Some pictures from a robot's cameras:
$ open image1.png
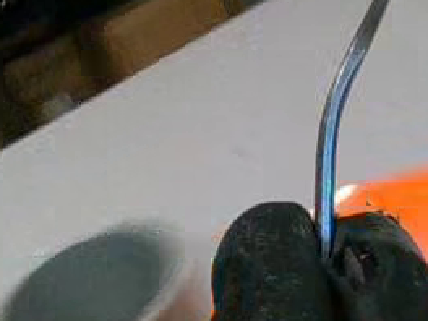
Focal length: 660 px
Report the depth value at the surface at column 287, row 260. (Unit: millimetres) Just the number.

76

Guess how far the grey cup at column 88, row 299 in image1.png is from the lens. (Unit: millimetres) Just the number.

272

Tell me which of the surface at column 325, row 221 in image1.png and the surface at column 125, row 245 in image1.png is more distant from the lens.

surface at column 125, row 245 in image1.png

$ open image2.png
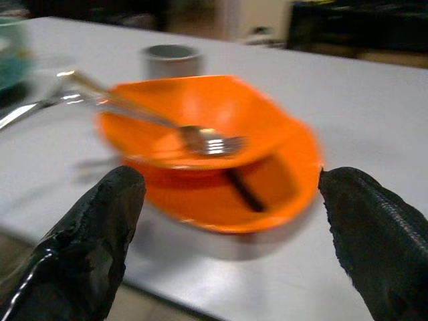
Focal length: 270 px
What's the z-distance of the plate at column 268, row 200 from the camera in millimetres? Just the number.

244

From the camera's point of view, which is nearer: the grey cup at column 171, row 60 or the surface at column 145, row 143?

surface at column 145, row 143

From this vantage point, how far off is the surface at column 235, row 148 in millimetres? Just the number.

287

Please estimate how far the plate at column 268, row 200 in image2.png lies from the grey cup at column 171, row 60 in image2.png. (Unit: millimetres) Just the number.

211

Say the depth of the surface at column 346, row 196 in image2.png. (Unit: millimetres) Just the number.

83

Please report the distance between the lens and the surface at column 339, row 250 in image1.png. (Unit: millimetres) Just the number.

82

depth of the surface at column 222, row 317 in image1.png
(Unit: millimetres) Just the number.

71

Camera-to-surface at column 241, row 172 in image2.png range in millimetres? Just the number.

273

